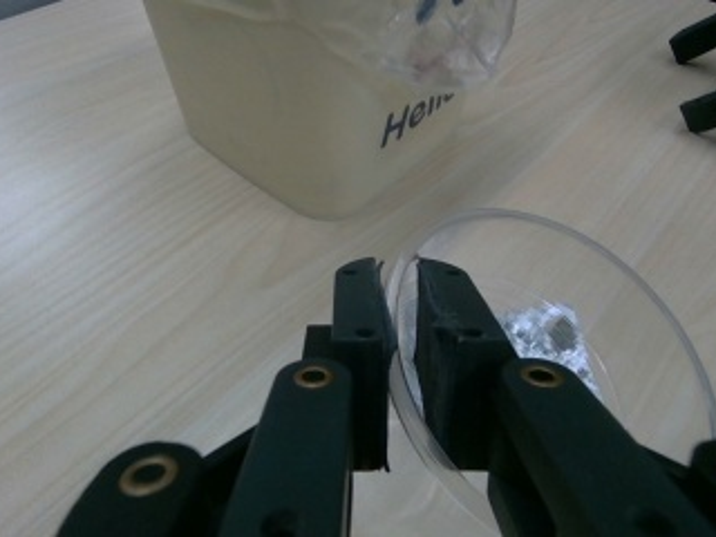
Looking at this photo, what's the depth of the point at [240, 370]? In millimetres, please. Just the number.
215
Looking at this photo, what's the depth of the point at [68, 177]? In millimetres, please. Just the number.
285
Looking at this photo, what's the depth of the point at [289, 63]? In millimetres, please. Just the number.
198
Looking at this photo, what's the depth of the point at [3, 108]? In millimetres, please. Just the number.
325
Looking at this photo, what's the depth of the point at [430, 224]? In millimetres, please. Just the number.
267
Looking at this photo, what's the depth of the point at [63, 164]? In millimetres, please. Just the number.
292
